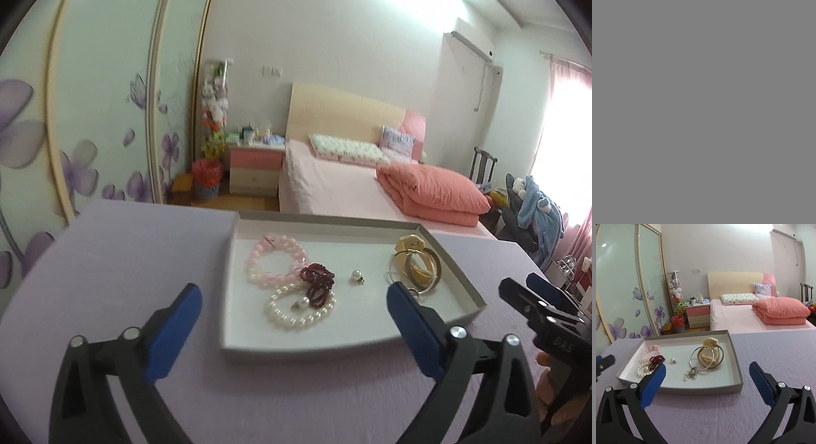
Relative to the spot at (662, 406), how far back does the gold-coloured watch at (710, 343) sit (mm)? Format: JSON
Answer: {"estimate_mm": 131}
Relative to the lilac tablecloth at (784, 358), how far back does the spot at (665, 322) sit (mm)? Format: JSON
Answer: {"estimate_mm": 1684}
Relative to the spot at (681, 388), how far back does the spot at (722, 272) sit (mm)? Format: JSON
Answer: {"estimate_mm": 1596}
Relative to the spot at (744, 395), how far back does the spot at (634, 321) sit (mm)? Format: JSON
Answer: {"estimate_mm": 903}
